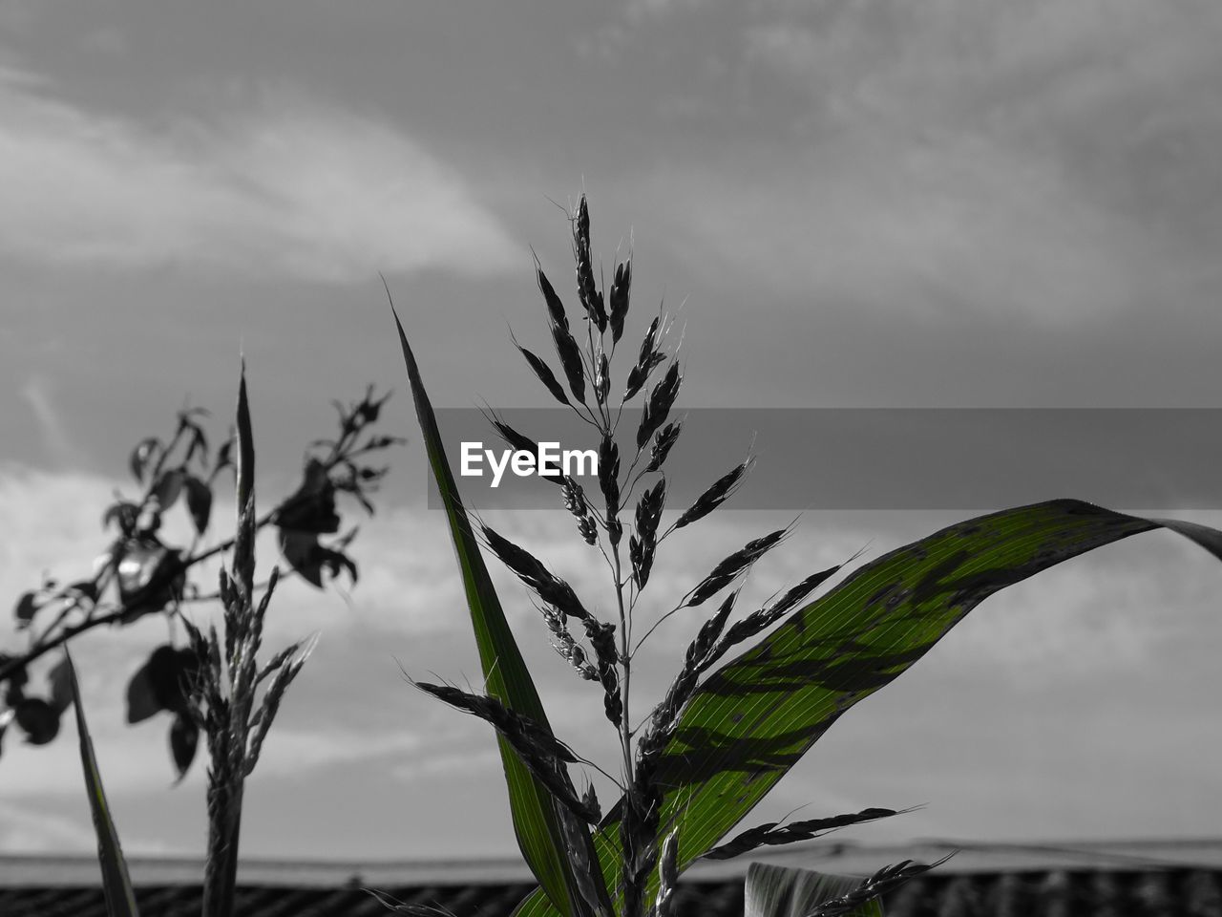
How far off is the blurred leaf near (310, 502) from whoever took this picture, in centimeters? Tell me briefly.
The distance between the lens and the blurred leaf near (310, 502) is 88.1 centimeters.
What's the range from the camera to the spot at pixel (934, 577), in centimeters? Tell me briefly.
The z-distance from the camera to the spot at pixel (934, 577) is 53.4 centimeters.
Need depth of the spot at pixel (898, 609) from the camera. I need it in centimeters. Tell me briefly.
The spot at pixel (898, 609) has a depth from the camera of 53.2 centimeters.
